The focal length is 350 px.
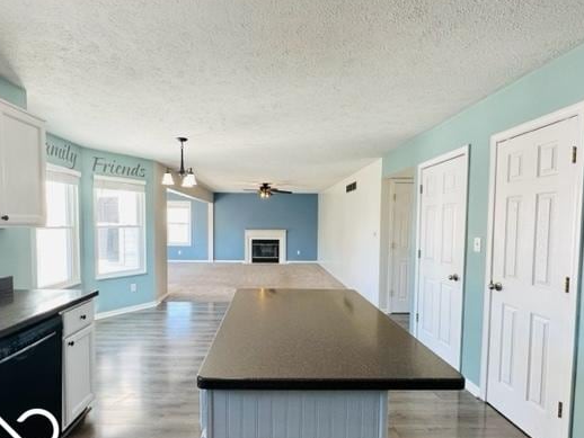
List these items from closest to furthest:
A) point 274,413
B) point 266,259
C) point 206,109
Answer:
point 274,413 → point 206,109 → point 266,259

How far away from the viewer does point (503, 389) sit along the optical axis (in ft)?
8.54

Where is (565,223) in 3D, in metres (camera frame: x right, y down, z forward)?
(1.57, 0.03, 2.14)

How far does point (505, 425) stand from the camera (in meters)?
2.47

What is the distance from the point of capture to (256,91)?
8.86 ft

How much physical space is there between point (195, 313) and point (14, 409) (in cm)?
361

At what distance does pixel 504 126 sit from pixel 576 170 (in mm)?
743

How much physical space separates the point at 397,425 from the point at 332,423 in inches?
60.2

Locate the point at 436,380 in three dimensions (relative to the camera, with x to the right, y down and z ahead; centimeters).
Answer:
(47, 53, 115)

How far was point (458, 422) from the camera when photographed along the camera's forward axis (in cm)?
248

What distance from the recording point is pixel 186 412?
2454 mm

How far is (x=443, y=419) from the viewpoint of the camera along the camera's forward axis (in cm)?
252

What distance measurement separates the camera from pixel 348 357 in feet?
4.33

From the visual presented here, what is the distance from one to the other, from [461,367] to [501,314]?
0.73m

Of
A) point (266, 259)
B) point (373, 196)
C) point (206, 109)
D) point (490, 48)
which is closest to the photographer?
point (490, 48)

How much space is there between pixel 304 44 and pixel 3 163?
1891mm

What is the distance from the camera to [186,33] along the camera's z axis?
1.87 meters

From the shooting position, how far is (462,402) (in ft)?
9.13

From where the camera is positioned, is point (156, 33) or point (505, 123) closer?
point (156, 33)

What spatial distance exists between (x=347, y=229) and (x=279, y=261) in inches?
184

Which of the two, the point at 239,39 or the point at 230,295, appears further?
the point at 230,295

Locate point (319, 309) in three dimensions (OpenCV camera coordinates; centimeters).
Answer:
(16, 54, 209)

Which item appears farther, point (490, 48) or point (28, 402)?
point (490, 48)
